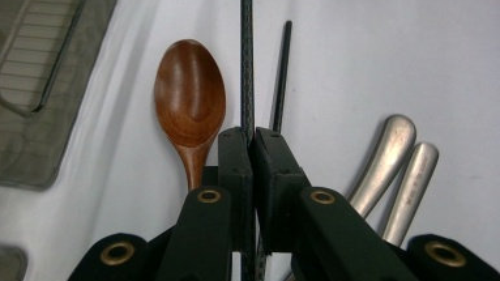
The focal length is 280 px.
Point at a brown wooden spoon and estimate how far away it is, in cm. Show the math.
Location: (188, 99)
Edge pixels: (157, 115), (223, 115)
Span in pixels = 223 - 157 = 66 px
True span ~ 3.8 cm
Depth = focal length * true span / span in pixels = 280 * 3.8 / 66 = 16.1 cm
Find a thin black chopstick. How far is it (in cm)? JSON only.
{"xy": [247, 49], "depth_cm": 11.5}
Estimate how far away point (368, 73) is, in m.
0.175
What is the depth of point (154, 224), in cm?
15.5
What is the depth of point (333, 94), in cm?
17.2
